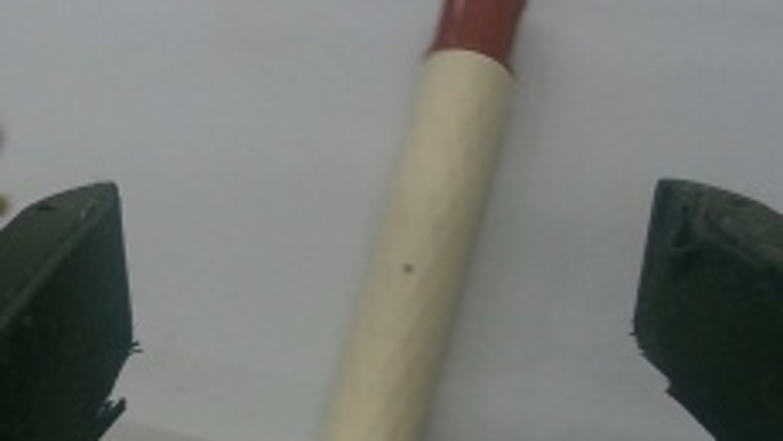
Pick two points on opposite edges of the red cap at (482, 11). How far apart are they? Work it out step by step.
Physical span ≈ 1.8 cm
Opposite edges: (446, 2), (515, 20)
Span in pixels = √((515 − 446)² + (20 − 2)²) = 71 px
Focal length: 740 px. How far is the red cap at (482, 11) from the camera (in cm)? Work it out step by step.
Distance = focal length × physical span ÷ span in pixels = 740 × 1.8 ÷ 71 = 18.8 cm
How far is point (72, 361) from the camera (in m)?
0.083
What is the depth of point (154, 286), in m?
0.192
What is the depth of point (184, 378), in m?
0.180
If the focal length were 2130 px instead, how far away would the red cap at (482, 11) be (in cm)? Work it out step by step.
Distance = focal length × physical span ÷ span in pixels = 2130 × 1.8 ÷ 71 = 54.0 cm
